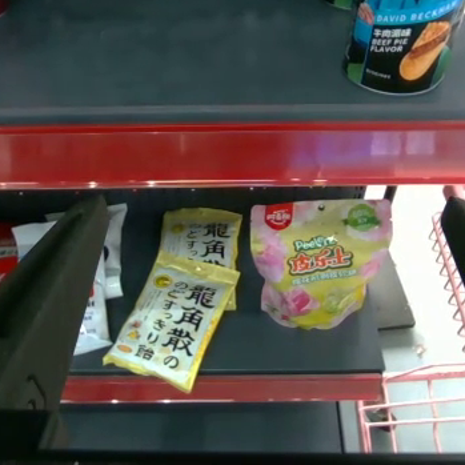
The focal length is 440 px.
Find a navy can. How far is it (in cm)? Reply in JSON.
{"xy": [408, 16], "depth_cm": 24.4}
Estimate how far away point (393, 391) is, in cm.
112.2
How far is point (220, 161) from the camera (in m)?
0.276
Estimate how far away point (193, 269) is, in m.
0.700
